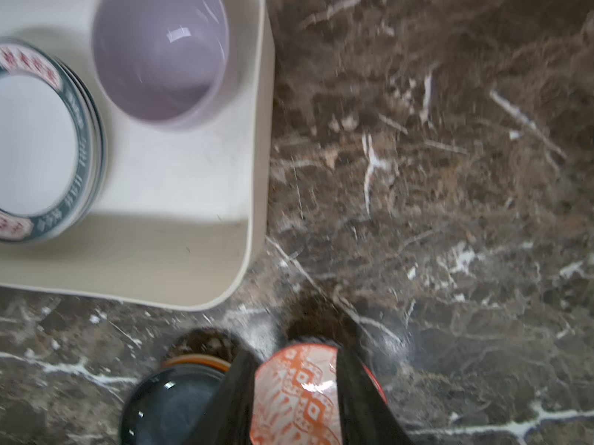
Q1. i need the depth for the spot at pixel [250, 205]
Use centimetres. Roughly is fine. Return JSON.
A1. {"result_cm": 17}

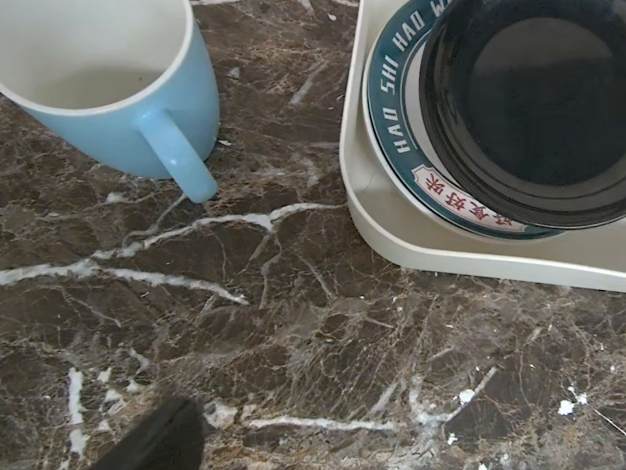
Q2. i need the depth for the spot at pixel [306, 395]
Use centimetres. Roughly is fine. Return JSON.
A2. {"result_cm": 27}

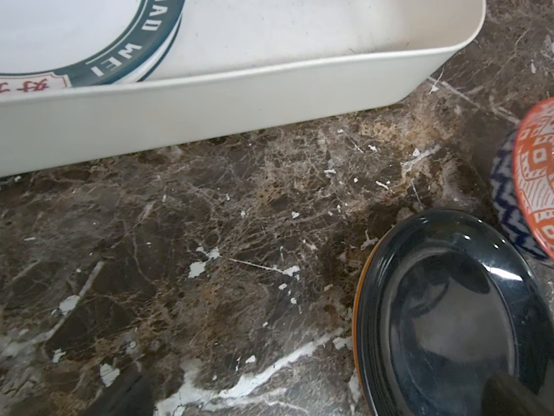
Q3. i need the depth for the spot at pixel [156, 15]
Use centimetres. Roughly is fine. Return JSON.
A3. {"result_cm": 20}

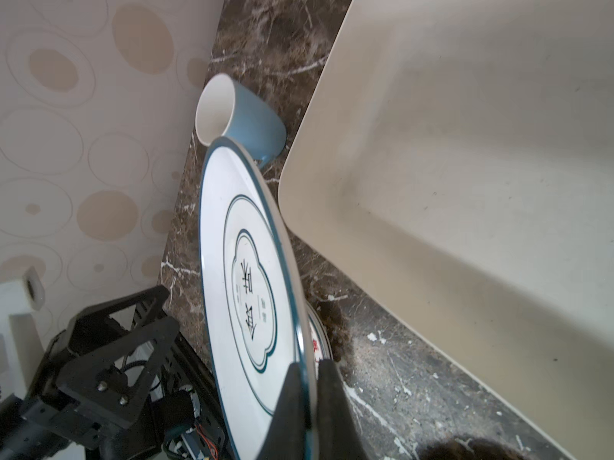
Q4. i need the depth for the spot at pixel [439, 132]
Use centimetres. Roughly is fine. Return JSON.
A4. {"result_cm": 25}

